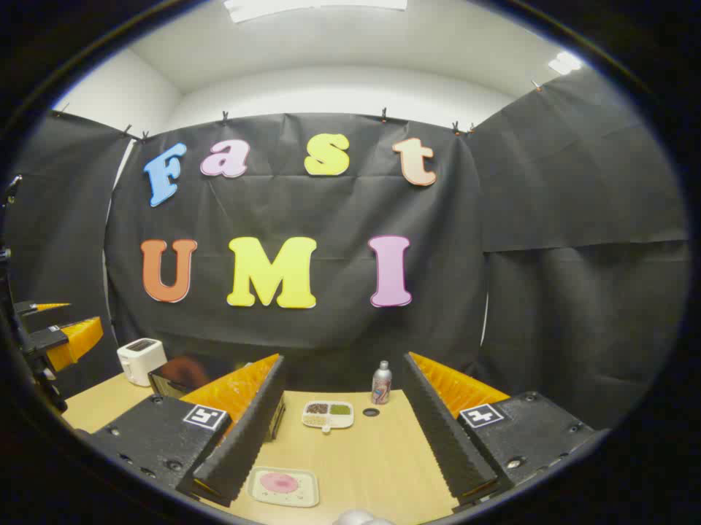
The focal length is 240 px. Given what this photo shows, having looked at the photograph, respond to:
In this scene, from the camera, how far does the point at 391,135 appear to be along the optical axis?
99.3 cm

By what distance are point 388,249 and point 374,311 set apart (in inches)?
10.84

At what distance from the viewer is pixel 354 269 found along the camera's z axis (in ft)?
2.916

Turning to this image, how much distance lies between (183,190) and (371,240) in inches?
34.21

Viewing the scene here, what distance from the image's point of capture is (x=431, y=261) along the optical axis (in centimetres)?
91.9

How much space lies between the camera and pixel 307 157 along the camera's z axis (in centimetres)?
93.6

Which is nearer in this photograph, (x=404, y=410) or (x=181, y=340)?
(x=404, y=410)

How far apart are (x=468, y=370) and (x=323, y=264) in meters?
0.848

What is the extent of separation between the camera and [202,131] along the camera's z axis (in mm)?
845

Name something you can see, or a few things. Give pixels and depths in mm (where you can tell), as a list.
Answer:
- three-section dish (328, 414): 586 mm
- pink patty (282, 485)
- small bottle (381, 383): 664 mm
- wooden bench (382, 459)
- white toaster (141, 360)

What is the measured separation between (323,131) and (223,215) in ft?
2.127

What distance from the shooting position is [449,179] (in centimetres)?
95.0

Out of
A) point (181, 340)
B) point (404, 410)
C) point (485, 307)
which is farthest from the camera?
point (485, 307)

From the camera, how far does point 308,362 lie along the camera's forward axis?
837mm

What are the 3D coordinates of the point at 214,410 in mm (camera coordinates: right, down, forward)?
(-54, 68, 63)

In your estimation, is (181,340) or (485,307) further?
(485,307)

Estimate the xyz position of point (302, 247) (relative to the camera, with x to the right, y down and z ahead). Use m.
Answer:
(-0.184, -0.066, 0.887)

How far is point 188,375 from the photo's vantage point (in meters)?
0.477
